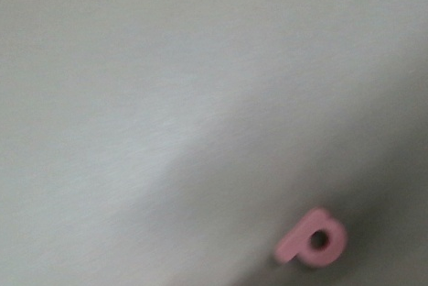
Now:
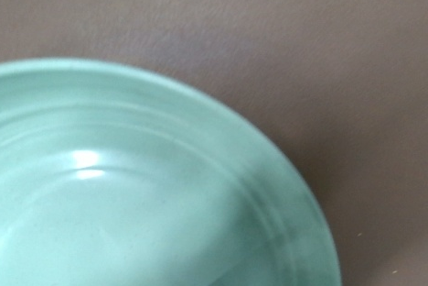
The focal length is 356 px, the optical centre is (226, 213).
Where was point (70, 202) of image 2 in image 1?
out of view
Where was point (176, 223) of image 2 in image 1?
out of view
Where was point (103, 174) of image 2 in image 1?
out of view
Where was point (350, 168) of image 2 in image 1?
out of view
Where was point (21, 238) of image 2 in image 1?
out of view
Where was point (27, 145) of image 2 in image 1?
out of view
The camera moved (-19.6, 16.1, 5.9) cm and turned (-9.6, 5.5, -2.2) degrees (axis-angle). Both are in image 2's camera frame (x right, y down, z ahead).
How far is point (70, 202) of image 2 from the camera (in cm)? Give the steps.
Same point in image 1: out of view, so can't triangulate
Depth by eye ≈ 14.4 cm
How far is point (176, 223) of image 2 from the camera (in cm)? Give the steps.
Same point in image 1: out of view, so can't triangulate
Depth by eye ≈ 15.0 cm
